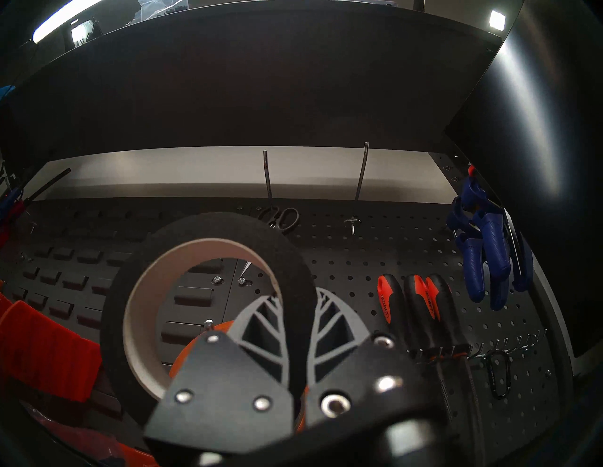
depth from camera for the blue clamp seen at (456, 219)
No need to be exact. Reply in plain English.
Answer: It's about 32 cm away.
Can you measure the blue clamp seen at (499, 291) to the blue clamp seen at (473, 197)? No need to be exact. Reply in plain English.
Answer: I get 13 cm.
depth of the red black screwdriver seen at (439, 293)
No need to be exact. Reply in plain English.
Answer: Approximately 27 cm.
